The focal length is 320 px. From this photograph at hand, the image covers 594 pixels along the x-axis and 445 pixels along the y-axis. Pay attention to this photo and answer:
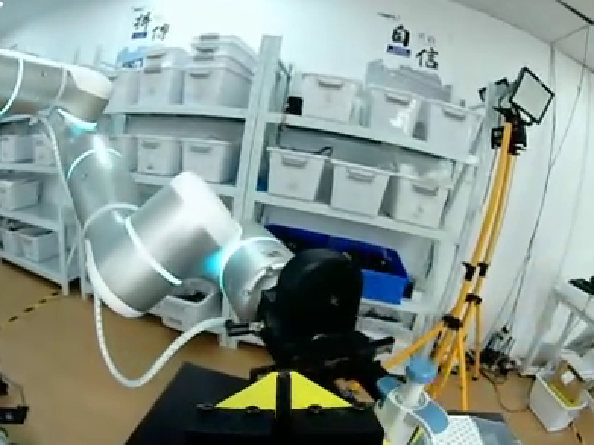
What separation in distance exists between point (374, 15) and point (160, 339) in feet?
8.460

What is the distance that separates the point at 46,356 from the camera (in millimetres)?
1272

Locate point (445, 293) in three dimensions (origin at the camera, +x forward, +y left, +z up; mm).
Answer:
(1565, -806, -365)

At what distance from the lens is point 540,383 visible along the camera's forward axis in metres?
1.447

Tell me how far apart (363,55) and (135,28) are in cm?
185.1

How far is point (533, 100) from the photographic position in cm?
113.5

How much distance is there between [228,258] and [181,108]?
5.023ft

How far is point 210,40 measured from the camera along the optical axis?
153.0cm

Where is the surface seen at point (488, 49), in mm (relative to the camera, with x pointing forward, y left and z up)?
(1788, -1389, 1309)

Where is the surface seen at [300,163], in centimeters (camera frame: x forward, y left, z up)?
(152.8, -1.5, 28.6)

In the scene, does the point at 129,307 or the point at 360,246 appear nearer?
the point at 129,307

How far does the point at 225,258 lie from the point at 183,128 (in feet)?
6.580

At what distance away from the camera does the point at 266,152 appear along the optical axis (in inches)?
69.78

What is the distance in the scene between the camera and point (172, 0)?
2.024m

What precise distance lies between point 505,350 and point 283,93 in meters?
2.547

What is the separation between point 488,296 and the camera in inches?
82.18

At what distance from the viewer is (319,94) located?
59.05 inches

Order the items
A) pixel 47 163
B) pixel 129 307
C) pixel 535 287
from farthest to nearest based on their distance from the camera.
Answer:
1. pixel 535 287
2. pixel 47 163
3. pixel 129 307

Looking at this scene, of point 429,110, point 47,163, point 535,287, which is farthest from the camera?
point 535,287

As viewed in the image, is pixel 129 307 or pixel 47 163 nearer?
pixel 129 307

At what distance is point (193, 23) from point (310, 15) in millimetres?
882

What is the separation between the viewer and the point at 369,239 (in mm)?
2139

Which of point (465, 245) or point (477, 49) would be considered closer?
point (465, 245)
